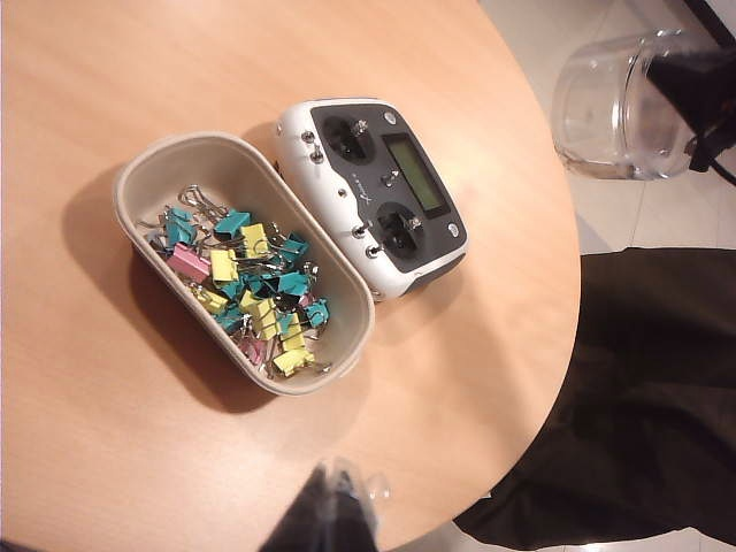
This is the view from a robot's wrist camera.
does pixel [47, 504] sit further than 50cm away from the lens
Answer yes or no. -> no
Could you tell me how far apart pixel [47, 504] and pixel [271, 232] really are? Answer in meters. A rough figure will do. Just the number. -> 0.21
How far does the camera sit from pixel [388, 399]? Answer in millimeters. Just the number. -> 421
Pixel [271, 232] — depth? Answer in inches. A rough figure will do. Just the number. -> 15
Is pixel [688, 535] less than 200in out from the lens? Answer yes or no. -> yes
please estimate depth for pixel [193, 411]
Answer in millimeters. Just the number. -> 336
